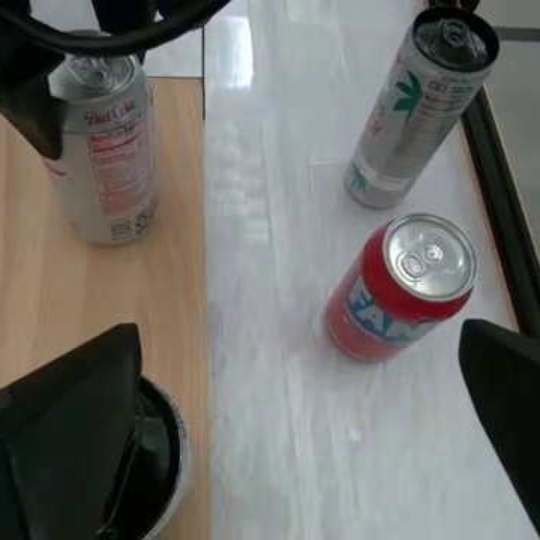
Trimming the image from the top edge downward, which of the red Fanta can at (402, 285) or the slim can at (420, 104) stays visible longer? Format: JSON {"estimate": "the red Fanta can"}
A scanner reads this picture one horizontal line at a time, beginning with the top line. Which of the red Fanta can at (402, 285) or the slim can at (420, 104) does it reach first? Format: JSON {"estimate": "the slim can"}
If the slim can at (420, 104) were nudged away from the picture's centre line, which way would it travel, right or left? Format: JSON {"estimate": "right"}
